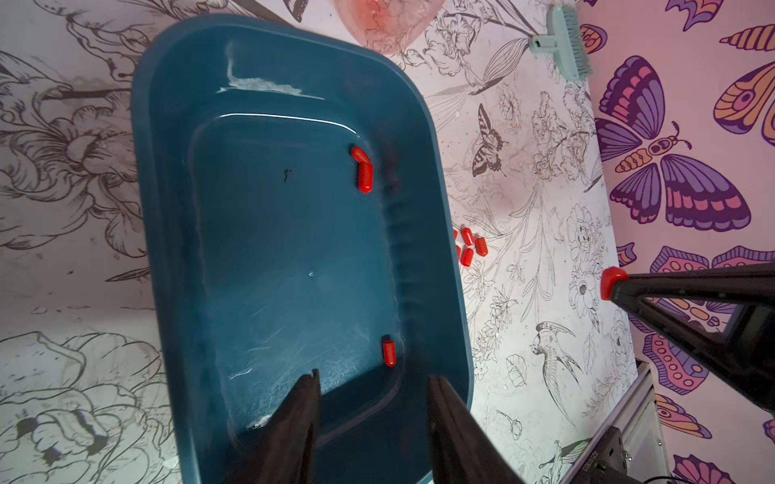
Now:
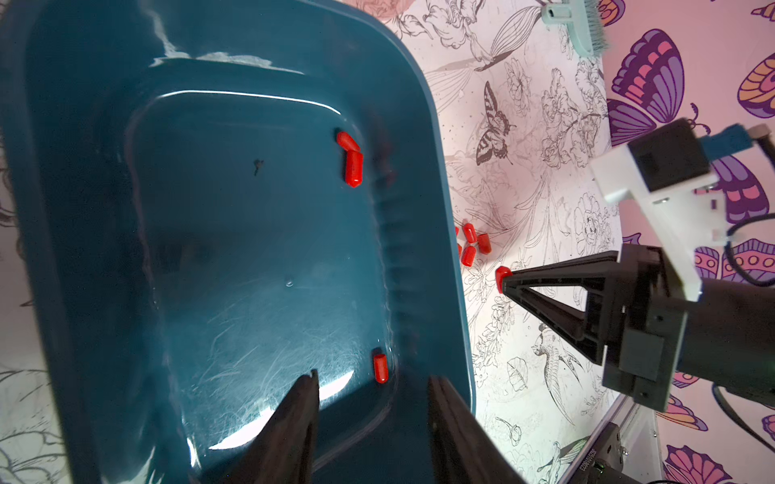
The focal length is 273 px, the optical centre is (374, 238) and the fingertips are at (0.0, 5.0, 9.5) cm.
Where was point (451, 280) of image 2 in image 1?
[451, 279]
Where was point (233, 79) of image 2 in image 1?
[271, 104]
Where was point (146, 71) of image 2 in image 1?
[211, 97]
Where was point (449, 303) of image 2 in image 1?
[450, 300]
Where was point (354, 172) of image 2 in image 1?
[366, 180]
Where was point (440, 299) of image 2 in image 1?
[442, 296]
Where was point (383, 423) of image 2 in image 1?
[394, 400]
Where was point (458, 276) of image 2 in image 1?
[458, 275]
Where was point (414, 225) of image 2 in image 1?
[417, 227]
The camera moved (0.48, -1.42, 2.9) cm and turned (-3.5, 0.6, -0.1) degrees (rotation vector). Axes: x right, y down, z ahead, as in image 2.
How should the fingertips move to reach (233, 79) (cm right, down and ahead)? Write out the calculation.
Same point in image 1: (271, 104)
Lens distortion: small
Without the rotation = (271, 104) rotated by (3.5, -0.6, 0.1) degrees = (265, 82)
Shift in x = 265 - 233 = 32 px
Pixels from centre = 265 - 374 = -109 px
Depth = (focal length × move right - pixels from centre × move ahead) / shift = (273 × 0.48 - (-109) × 2.9) / 32 = (131.04 - (-316.1)) / 32 = 447.14 / 32 = 14.0 cm
Right of the camera ≈ -7.2 cm
Down from the camera ≈ -7.6 cm
Offset = (right, down, depth) - fingertips = (-7.2, -7.6, 14.0) - (0.0, 5.0, 9.5) = (-7.2, -12.6, 4.5) cm
Between the fingers? no
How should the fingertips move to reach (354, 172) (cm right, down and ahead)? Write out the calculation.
Same point in image 1: (366, 180)
Lens distortion: small, but non-square pixels can throw off triangulation
Depth by eye ≈ 18.9 cm
Right of the camera ≈ -1.3 cm
Down from the camera ≈ -4.3 cm
Offset = (right, down, depth) - fingertips = (-1.3, -4.3, 18.9) - (0.0, 5.0, 9.5) = (-1.3, -9.3, 9.4) cm
Between the fingers? no
